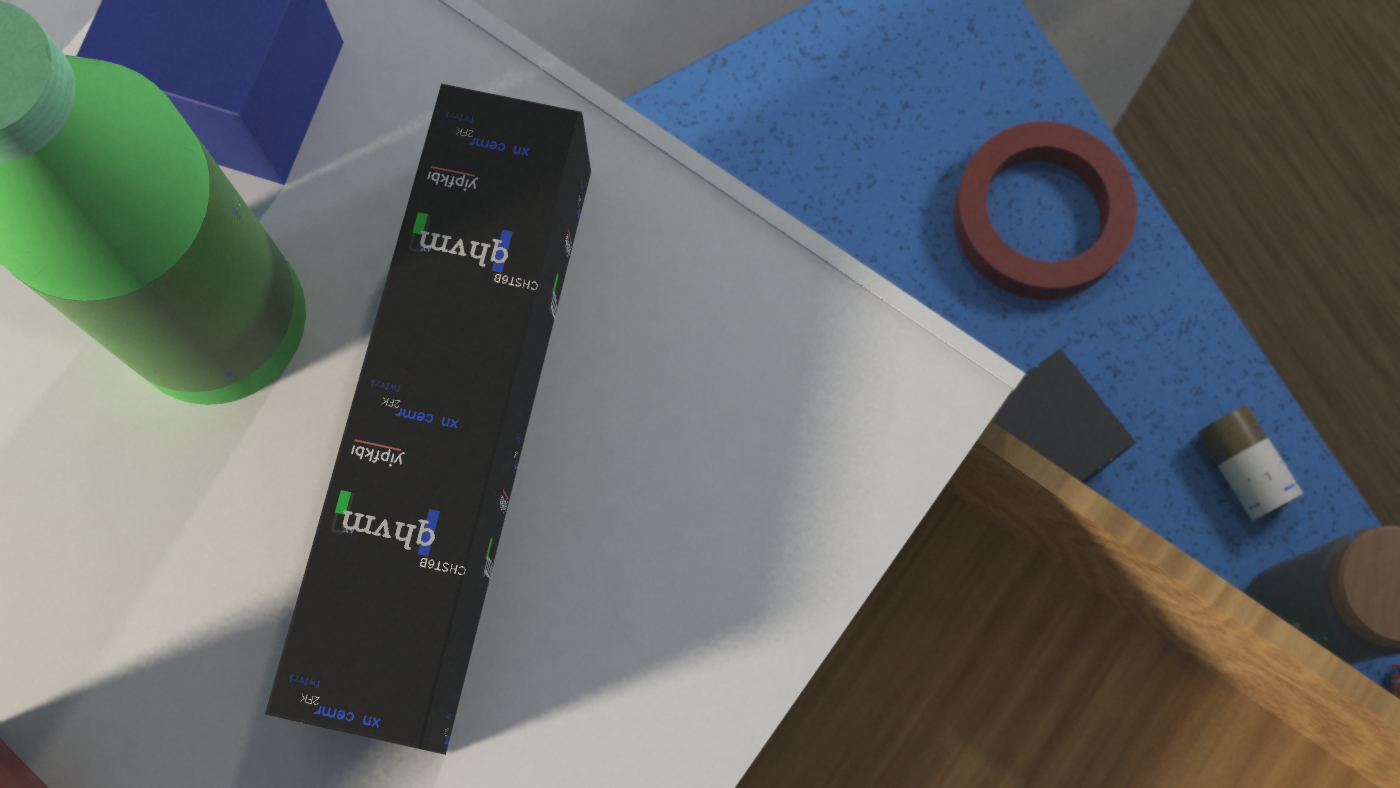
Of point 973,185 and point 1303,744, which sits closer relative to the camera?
point 1303,744

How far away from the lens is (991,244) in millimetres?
969

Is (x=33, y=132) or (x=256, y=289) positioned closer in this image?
(x=33, y=132)

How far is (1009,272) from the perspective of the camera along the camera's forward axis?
96.4cm

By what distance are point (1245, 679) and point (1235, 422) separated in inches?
17.13

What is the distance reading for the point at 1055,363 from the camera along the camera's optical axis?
35.30 inches

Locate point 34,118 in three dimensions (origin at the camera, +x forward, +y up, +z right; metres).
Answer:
(0.317, 0.055, -0.133)

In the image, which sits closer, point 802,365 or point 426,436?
point 426,436

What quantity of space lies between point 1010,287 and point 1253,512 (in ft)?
0.641

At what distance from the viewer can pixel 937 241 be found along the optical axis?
0.995 metres

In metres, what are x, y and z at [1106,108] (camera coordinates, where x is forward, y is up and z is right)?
(2.016, 0.363, 0.516)

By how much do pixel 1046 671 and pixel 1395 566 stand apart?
1.125 feet

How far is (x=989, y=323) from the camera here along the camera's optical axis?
38.62 inches

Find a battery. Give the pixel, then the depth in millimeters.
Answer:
[1250, 463], 927 millimeters

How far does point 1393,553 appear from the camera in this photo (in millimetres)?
797

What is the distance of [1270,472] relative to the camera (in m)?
0.924

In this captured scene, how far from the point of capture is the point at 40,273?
0.357 m

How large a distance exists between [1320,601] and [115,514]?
606mm
